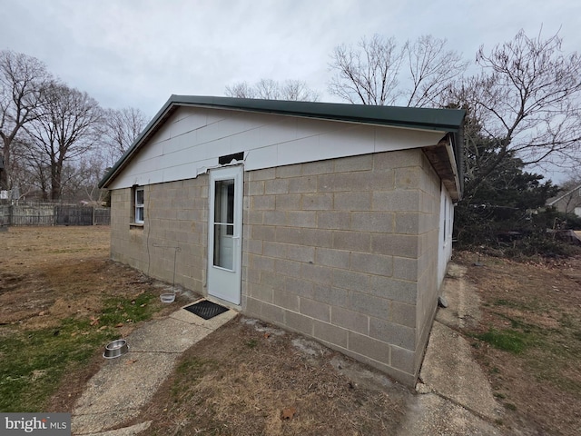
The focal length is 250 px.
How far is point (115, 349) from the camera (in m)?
2.977
